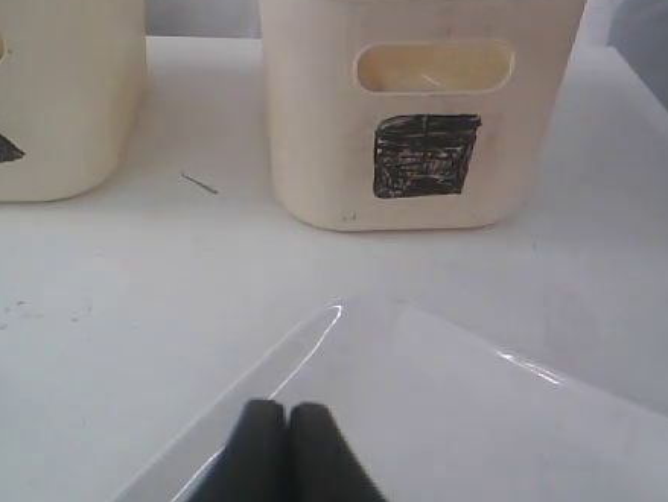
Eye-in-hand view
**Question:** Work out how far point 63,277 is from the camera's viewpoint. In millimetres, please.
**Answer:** 413

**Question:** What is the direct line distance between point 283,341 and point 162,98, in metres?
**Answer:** 0.307

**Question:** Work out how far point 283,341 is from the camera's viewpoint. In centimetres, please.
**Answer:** 37.7

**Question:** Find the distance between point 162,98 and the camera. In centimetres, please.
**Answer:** 60.5

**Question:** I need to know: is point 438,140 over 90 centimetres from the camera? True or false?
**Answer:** false

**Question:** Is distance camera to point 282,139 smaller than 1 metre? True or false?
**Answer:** true

